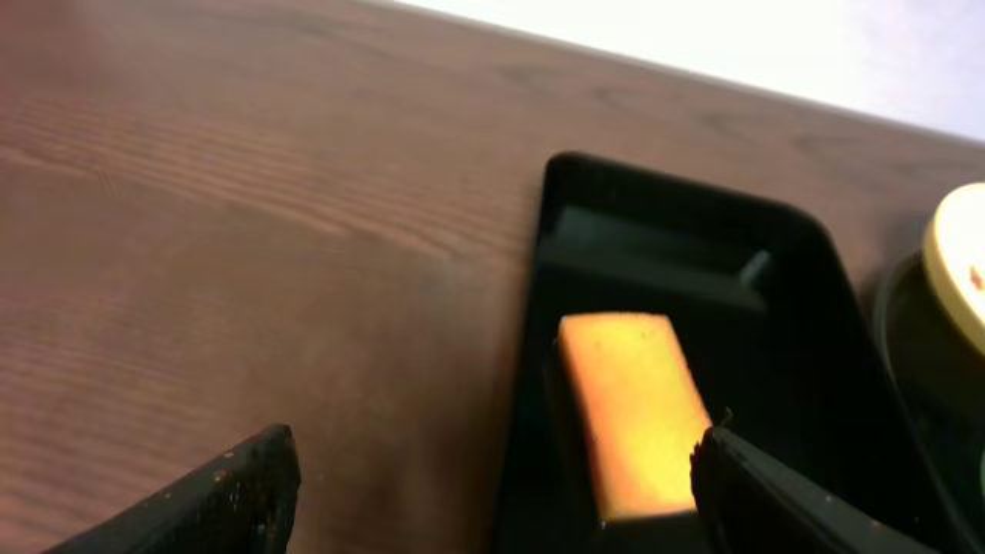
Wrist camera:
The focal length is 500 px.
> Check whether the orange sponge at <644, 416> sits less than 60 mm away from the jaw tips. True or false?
false
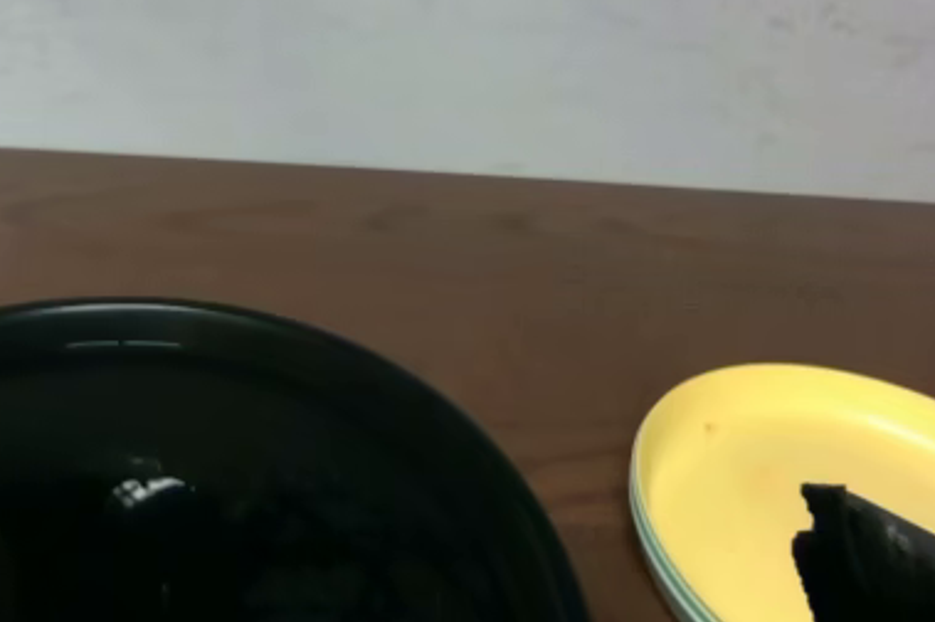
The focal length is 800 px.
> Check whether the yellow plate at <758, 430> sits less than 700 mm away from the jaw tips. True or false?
true
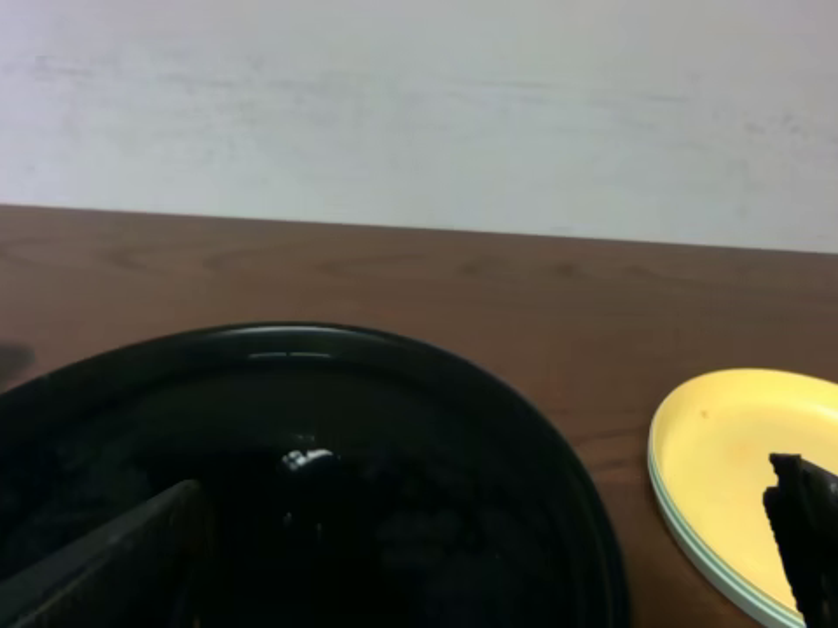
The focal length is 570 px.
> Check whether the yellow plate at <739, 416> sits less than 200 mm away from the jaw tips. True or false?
false
